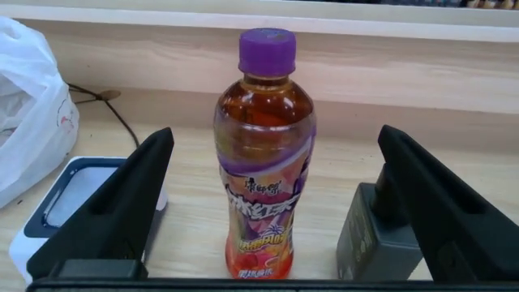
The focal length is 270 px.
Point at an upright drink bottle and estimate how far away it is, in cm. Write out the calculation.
Location: (263, 186)
Edges: (216, 153), (311, 153)
Span in pixels = 311 − 216 = 95 px
Physical span ≈ 5.5 cm
Distance = focal length × physical span ÷ span in pixels = 270 × 5.5 ÷ 95 = 15.6 cm
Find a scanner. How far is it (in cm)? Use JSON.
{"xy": [72, 191], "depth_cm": 26.4}
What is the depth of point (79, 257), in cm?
6.1
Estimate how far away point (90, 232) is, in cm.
6.8
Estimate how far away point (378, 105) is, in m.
0.531
